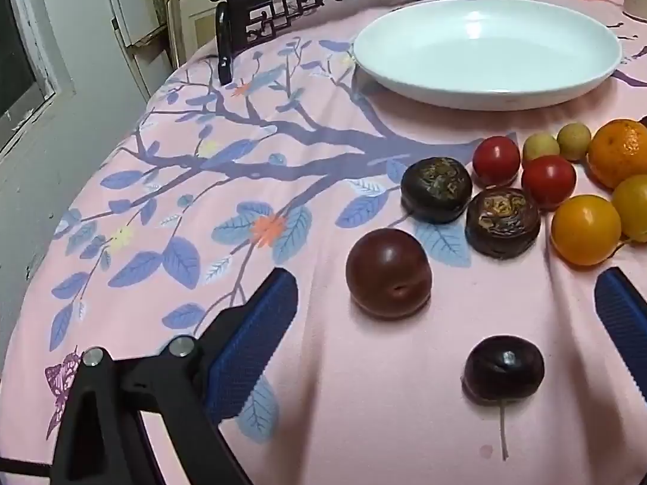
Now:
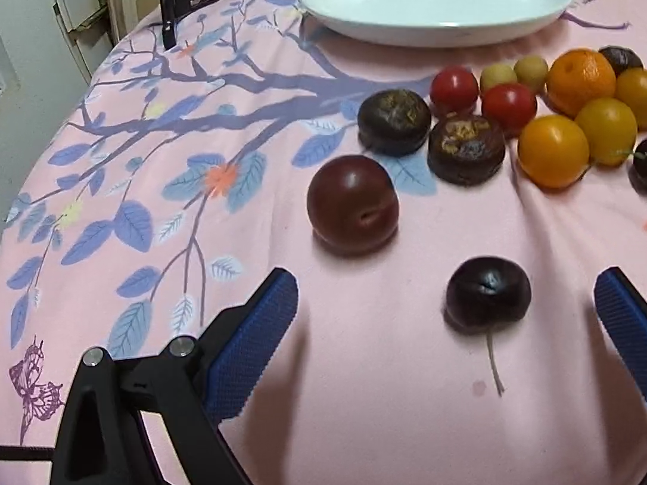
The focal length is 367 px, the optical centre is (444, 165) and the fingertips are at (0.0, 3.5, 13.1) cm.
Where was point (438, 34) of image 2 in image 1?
[486, 99]
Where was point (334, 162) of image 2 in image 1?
[374, 234]
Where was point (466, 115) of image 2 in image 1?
[505, 189]
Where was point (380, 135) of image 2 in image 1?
[421, 203]
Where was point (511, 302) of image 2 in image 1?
[524, 380]
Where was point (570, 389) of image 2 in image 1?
[570, 459]
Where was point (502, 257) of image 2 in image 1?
[521, 337]
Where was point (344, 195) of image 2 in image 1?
[380, 268]
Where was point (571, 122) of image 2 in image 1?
[606, 200]
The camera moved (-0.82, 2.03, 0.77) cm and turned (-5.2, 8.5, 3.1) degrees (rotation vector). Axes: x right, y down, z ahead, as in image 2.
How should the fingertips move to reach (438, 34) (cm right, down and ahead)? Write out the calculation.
In image 1: (486, 99)
Lens distortion: too large to triangulate
Depth by eye ~ 23.3 cm
Right of the camera ~ -0.4 cm
Down from the camera ~ -8.6 cm
Offset = (right, down, depth) - fingertips = (-0.4, -8.6, 23.3) - (0.0, 3.5, 13.1) = (-0.4, -12.1, 10.2) cm
If I closed now, would that point be between the fingertips? no
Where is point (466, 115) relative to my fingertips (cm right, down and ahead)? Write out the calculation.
In image 1: (505, 189)
Lens distortion: small
With the camera's turn undone = (505, 189) rotated by (5.2, -8.5, -3.1) degrees = (450, 154)
Disparity in y = 154 - 115 = 39 px
Pixels from centre = 154 - 165 = -11 px
Depth = (focal length * move down - pixels from centre * move ahead) / disparity = (367 * 2.03 - (-11) * 0.77) / 39 = (745.01 - (-8.47)) / 39 = 753.48 / 39 = 19.3 cm
Right of the camera = (x - centre x) * depth / focal length = (466 - 444) * 19.3 / 367 = 1.2 cm
Down from the camera = (y - centre y) * depth / focal length = (115 - 165) * 19.3 / 367 = -2.6 cm
Offset = (right, down, depth) - fingertips = (1.2, -2.6, 19.3) - (0.0, 3.5, 13.1) = (1.2, -6.1, 6.2) cm
If I closed now, would that point be between the fingertips? no
